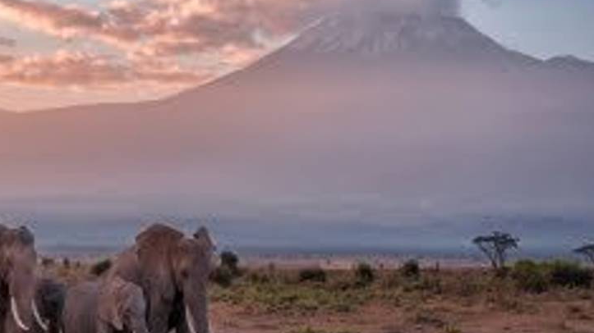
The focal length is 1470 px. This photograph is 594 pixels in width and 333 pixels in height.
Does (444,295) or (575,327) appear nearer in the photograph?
(575,327)

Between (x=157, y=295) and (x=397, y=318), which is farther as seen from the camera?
(x=397, y=318)

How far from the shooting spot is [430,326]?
41240 mm

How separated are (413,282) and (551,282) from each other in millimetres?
7079

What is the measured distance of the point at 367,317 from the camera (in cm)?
4523

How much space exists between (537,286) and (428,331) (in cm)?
2264

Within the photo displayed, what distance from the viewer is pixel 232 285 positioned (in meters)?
65.3

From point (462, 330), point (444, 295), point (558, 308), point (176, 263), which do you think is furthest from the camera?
point (444, 295)

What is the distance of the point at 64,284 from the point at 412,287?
38.8 metres

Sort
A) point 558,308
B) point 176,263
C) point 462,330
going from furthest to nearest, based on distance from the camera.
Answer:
point 558,308 → point 462,330 → point 176,263

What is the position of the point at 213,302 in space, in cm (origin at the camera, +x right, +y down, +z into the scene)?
(-293, 475, 5118)

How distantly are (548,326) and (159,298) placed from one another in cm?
2030

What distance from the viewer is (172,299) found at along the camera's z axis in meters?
23.6

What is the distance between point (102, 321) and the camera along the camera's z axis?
73.3 ft

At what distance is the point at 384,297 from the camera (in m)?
55.5

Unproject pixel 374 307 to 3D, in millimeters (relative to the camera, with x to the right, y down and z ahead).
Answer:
(2567, 4720, 49071)

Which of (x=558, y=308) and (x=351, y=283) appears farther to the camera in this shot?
(x=351, y=283)

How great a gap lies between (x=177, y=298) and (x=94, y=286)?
4.57 feet

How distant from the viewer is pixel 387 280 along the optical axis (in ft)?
235

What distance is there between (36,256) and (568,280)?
147 ft

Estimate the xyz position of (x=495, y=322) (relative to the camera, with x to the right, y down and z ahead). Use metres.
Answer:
(5.75, 4.55, 43.00)

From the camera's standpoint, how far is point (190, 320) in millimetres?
22876

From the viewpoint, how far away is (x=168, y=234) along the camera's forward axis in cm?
2395
